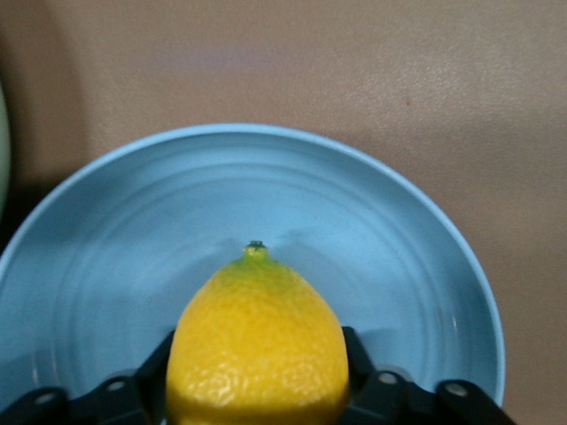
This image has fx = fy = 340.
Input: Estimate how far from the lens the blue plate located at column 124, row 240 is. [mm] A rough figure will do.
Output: 132 mm
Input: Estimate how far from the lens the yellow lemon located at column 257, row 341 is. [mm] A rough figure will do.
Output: 92 mm
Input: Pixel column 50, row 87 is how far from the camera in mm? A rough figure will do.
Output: 133 mm
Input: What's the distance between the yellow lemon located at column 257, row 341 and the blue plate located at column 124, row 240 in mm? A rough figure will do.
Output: 72 mm
